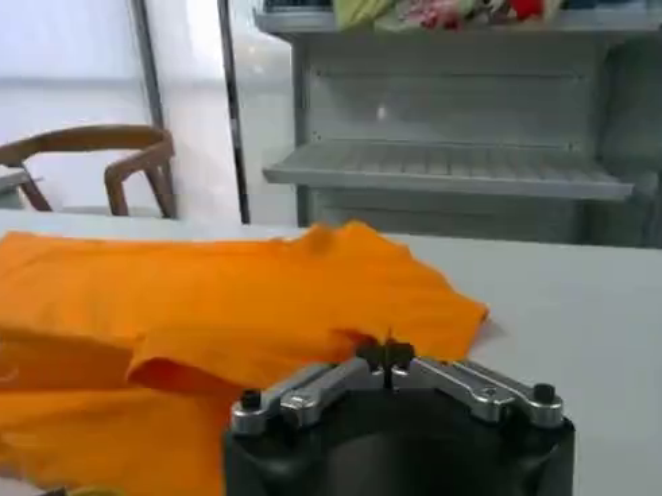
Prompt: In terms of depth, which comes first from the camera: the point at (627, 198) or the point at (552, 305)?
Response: The point at (552, 305).

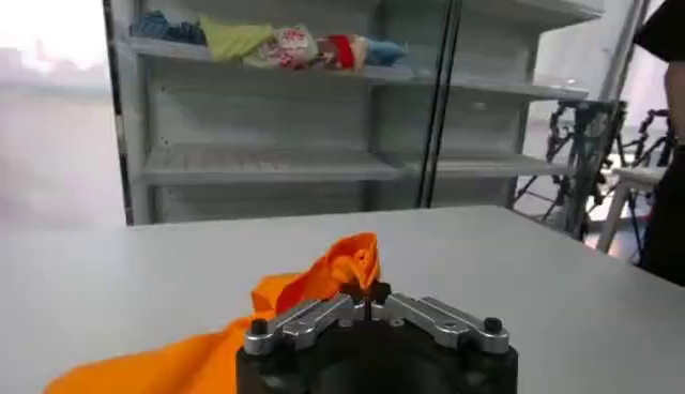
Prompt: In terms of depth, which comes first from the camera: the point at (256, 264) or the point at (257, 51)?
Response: The point at (256, 264).

